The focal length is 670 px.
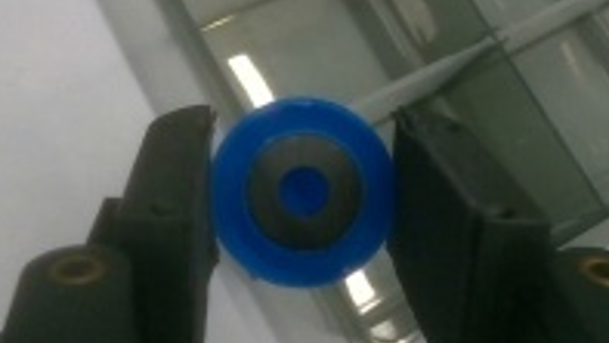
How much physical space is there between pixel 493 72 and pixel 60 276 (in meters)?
0.133

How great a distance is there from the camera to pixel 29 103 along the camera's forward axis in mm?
179

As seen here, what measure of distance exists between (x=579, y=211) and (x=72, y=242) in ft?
0.415

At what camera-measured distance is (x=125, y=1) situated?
0.190m

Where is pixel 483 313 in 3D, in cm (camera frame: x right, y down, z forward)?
(1.8, 1.5, 7.4)

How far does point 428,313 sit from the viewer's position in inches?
3.24

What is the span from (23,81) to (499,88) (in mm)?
127

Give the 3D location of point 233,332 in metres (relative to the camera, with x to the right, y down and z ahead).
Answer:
(-0.019, 0.042, 0.179)

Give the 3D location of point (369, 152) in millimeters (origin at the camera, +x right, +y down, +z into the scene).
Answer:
(8, -3, 89)

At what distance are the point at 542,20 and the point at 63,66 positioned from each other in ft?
0.422

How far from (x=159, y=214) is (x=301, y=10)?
14.1cm

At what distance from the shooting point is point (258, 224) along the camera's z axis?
89mm

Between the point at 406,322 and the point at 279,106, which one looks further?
the point at 406,322

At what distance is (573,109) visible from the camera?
211 millimetres

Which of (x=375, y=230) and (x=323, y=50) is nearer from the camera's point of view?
(x=375, y=230)

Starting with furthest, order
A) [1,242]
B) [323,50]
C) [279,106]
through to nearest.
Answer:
[323,50] > [1,242] > [279,106]

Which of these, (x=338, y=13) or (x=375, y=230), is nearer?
(x=375, y=230)

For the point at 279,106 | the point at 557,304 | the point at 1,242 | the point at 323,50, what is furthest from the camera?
the point at 323,50

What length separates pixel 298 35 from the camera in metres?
0.198

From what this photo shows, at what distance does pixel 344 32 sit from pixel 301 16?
1.4cm

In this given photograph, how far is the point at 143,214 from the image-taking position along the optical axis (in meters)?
0.069

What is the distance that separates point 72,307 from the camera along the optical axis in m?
0.059

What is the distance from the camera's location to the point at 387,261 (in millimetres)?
190
